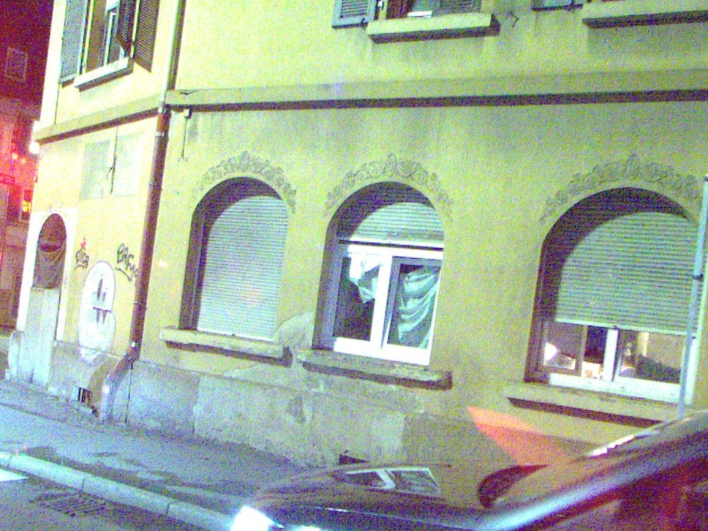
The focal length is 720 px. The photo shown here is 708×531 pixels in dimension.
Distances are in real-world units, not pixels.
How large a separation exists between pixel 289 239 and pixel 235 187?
112 centimetres

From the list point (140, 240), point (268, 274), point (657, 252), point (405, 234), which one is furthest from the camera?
point (140, 240)

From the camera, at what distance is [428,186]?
24.7ft

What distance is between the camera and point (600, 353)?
776 cm

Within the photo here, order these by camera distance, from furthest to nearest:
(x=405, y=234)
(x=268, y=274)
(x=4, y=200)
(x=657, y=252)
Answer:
(x=4, y=200) → (x=268, y=274) → (x=405, y=234) → (x=657, y=252)

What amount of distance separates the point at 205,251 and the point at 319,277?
5.52 feet

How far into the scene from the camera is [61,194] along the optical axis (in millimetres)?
10961

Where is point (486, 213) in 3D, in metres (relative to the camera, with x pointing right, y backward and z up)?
(1.27, -7.26, 0.47)

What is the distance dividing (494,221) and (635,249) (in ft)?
4.18

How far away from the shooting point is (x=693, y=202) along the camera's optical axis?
6.59 meters

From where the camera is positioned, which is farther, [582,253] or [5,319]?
[5,319]

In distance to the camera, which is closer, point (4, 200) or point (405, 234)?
point (405, 234)

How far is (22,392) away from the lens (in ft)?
34.4

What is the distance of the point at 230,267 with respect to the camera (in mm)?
8562

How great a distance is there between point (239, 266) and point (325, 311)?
50.4 inches

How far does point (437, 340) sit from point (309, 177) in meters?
2.23

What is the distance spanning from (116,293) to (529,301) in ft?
17.3

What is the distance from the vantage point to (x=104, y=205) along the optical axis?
9854 millimetres

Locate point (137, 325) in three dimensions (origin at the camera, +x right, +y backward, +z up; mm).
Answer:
(-2654, -8625, -698)

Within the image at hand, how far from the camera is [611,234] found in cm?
704

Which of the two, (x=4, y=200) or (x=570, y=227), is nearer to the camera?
(x=570, y=227)

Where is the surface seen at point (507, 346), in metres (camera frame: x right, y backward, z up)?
(1.45, -7.01, -0.75)

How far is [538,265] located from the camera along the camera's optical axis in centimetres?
703
